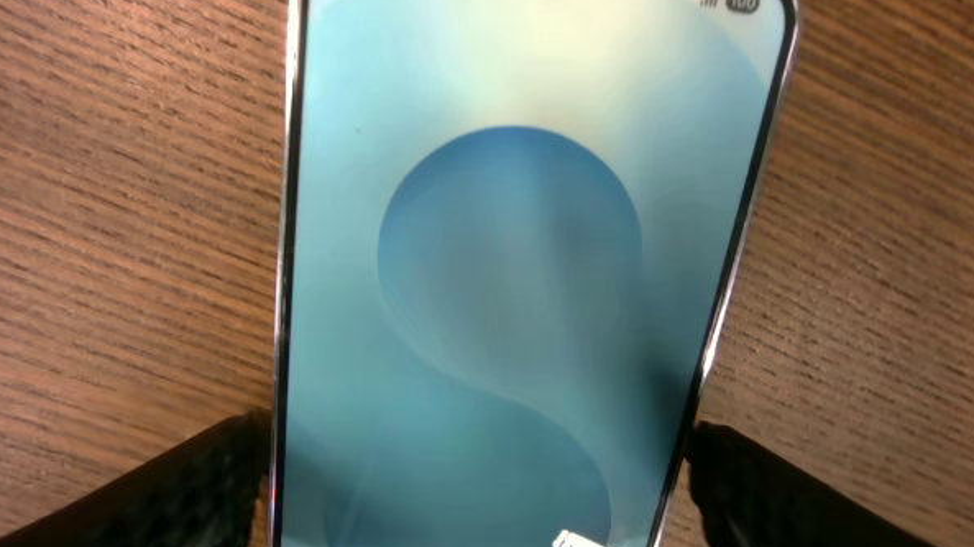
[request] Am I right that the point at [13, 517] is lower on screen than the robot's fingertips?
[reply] Yes.
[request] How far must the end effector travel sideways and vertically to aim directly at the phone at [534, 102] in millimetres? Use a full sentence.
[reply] Depth aside, aligning with the phone at [534, 102] needs a move of 8 mm to the right and 59 mm up.
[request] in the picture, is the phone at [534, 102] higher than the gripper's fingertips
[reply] Yes.
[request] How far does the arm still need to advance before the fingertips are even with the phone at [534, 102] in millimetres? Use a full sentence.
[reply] Looking down the gripper's axis, the fingertips are behind the phone at [534, 102] by 9 mm.
